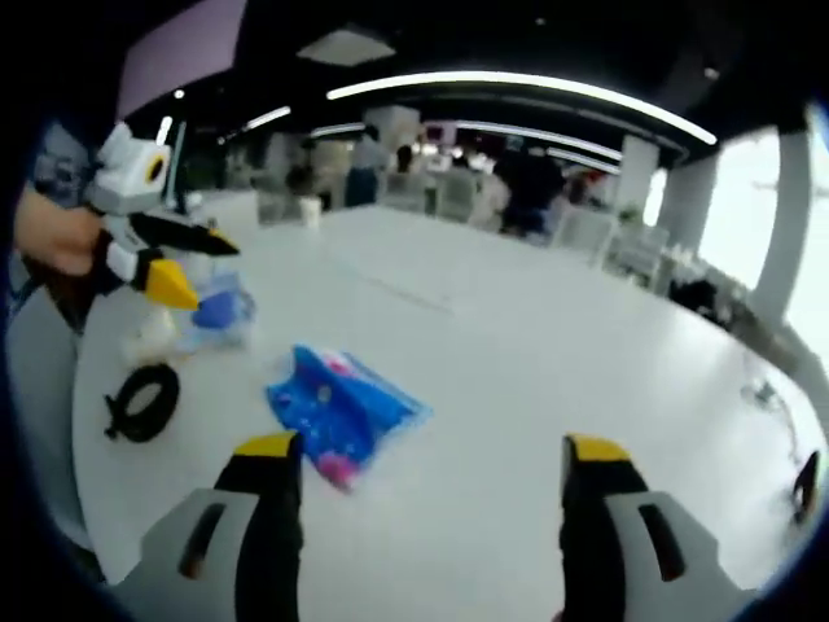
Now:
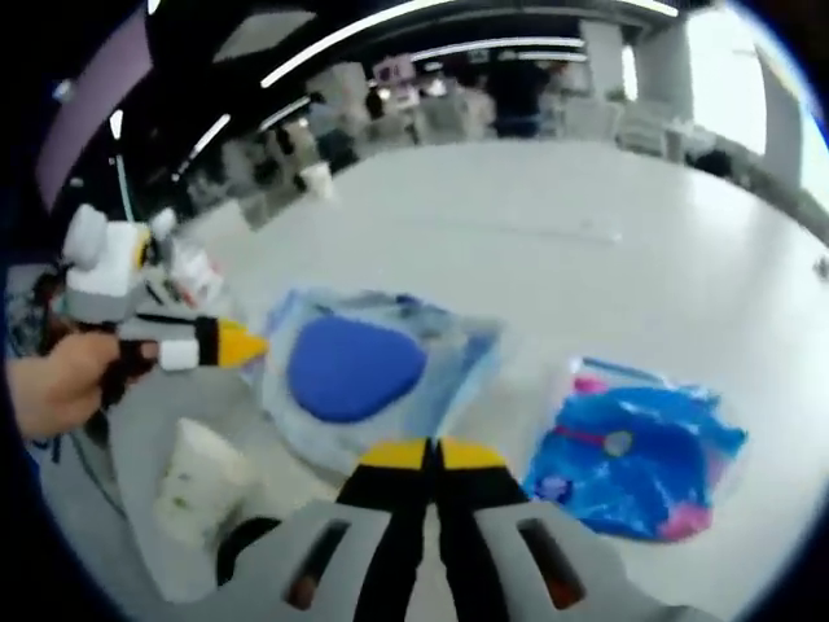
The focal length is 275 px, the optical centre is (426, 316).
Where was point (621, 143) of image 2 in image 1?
[613, 261]
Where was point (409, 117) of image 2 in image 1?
[434, 181]
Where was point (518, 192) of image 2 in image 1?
[427, 268]
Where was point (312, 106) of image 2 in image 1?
[364, 136]
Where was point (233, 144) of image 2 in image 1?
[282, 137]
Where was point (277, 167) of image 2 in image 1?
[309, 178]
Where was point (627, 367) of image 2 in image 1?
[379, 377]
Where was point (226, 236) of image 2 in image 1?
[237, 220]
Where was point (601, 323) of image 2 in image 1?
[386, 352]
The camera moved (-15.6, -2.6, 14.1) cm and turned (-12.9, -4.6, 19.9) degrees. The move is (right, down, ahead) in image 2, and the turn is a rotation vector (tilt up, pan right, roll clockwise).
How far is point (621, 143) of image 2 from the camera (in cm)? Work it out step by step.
Same point in image 1: (613, 261)
Lens distortion: too large to triangulate
Estimated depth ~ 181.6 cm
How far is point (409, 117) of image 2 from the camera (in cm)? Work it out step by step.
Same point in image 1: (434, 181)
Lens distortion: too large to triangulate
Estimated depth ~ 268.9 cm
